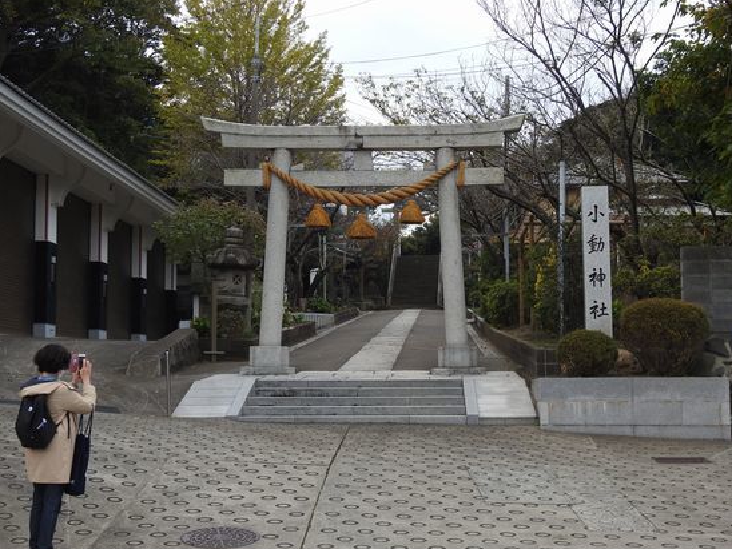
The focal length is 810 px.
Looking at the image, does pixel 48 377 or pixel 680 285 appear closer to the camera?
pixel 48 377

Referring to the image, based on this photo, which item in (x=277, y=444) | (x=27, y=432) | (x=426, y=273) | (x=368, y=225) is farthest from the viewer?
(x=426, y=273)

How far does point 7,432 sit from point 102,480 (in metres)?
2.16

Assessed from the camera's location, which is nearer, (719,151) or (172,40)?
(719,151)

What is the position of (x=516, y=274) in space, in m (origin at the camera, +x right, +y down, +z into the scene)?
(5.00, 0.00, 26.78)

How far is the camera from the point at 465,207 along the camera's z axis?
1224 inches

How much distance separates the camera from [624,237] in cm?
1826

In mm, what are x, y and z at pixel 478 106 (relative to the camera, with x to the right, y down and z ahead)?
(2843, -4239, 20232)

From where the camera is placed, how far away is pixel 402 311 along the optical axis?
46.8 m

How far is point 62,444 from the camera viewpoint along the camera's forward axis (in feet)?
18.5

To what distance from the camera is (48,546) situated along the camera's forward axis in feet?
18.3

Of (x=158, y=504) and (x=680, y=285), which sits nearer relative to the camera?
(x=158, y=504)

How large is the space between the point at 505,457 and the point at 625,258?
30.4 feet

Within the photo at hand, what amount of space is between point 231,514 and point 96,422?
4321 millimetres

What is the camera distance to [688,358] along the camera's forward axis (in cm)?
1213

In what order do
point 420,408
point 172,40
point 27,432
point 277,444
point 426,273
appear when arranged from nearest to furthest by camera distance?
point 27,432, point 277,444, point 420,408, point 172,40, point 426,273

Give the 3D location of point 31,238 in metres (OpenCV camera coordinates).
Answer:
(-8.71, -0.94, 21.11)

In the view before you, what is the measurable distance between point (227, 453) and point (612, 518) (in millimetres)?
4508

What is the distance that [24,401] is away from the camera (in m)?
5.58

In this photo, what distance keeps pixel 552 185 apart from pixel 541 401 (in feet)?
32.4

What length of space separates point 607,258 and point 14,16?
67.0ft

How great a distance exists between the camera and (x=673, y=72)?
14.9m

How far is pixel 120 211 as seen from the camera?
86.9 feet
